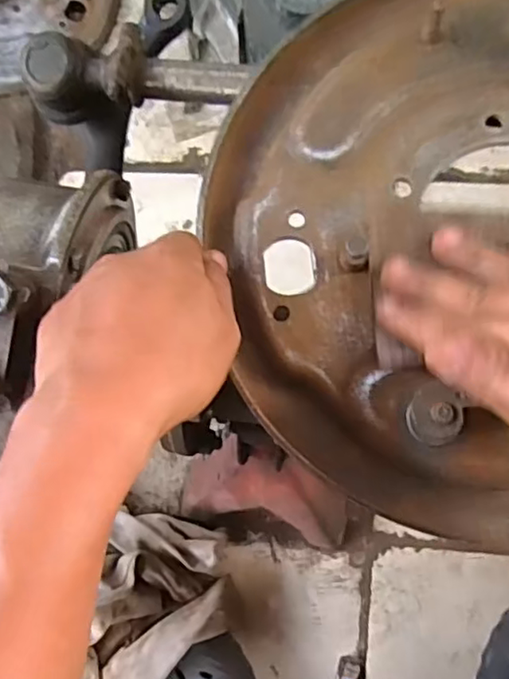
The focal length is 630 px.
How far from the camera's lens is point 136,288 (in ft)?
0.861

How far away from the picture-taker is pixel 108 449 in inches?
8.85

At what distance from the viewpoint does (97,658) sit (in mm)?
543

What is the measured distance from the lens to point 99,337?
0.249 meters

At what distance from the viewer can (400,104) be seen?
349mm

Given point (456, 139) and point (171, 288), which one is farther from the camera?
point (456, 139)

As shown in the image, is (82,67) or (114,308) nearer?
(114,308)

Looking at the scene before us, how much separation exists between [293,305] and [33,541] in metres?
0.177

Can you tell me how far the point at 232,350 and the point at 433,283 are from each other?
0.100 m

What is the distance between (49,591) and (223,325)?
132mm

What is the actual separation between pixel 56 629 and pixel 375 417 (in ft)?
0.577

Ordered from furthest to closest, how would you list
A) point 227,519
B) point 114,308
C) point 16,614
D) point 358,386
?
point 227,519, point 358,386, point 114,308, point 16,614

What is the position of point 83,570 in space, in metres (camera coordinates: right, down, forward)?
(-0.061, 0.082, 0.211)

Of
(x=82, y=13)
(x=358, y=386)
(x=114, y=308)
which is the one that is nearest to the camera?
(x=114, y=308)

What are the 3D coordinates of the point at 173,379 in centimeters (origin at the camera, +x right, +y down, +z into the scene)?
(-3.2, 1.7, 24.9)

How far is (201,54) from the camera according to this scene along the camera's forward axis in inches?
31.81

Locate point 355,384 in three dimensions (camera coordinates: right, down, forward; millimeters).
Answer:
(49, 24, 314)

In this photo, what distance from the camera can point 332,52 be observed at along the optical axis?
37.4 centimetres

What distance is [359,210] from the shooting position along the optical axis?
1.107 ft

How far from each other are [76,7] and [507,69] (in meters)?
0.619

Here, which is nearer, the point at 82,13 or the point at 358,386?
the point at 358,386

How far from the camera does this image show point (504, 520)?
0.304 m

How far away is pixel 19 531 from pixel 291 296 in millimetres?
181
